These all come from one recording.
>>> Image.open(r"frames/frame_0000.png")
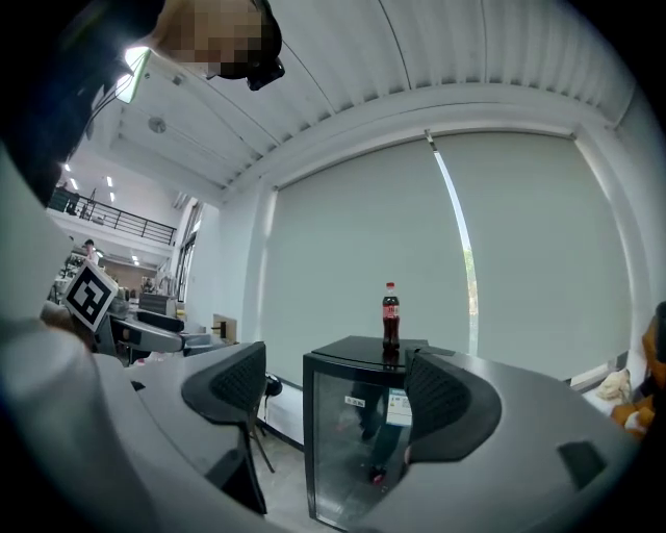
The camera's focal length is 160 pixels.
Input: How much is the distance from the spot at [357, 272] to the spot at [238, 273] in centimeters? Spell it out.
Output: one hundred seventeen centimetres
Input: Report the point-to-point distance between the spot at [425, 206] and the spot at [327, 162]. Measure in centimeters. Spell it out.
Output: one hundred two centimetres
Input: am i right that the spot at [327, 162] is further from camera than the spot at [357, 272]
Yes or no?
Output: yes
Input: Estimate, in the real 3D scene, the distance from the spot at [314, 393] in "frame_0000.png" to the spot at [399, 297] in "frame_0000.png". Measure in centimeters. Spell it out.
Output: seventy-one centimetres
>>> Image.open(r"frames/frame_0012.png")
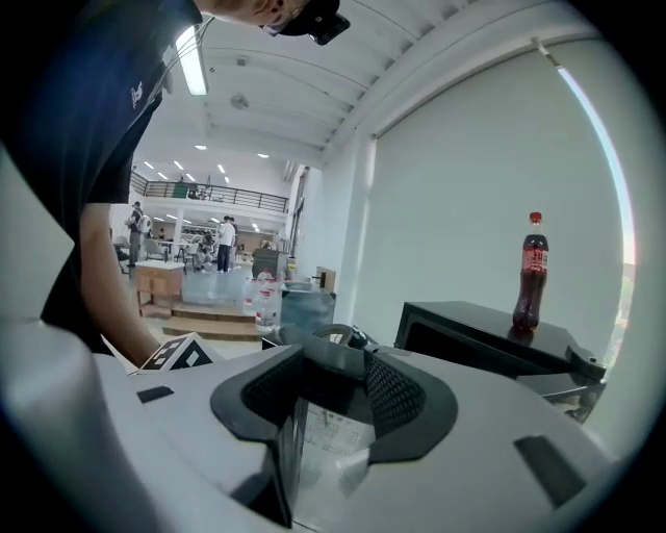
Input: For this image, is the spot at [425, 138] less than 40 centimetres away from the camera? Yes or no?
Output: no
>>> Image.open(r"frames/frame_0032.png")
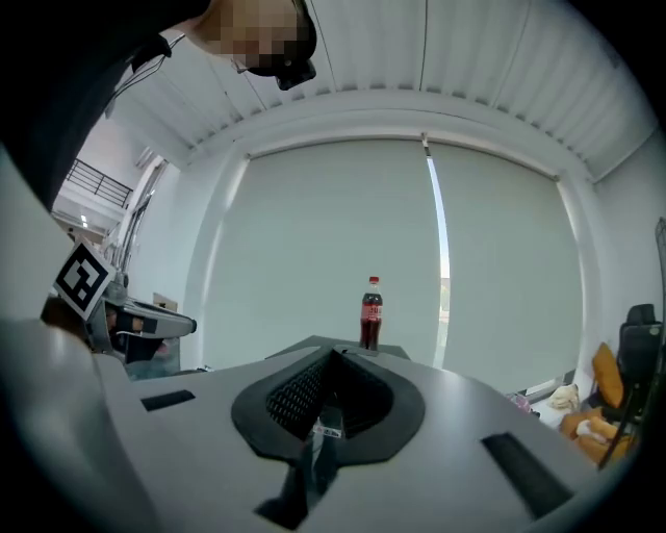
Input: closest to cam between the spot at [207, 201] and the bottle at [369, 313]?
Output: the bottle at [369, 313]
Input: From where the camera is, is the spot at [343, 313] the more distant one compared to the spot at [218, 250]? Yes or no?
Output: no
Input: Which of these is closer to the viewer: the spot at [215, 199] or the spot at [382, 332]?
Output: the spot at [382, 332]
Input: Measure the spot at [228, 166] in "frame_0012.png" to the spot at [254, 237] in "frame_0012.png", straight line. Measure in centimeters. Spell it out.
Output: two hundred seventy-eight centimetres
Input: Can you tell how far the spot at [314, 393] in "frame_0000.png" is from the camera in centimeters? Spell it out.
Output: forty centimetres
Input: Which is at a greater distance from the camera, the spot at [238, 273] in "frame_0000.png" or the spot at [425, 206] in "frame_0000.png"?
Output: the spot at [238, 273] in "frame_0000.png"
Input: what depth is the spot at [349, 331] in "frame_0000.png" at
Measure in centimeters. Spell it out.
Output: one hundred two centimetres
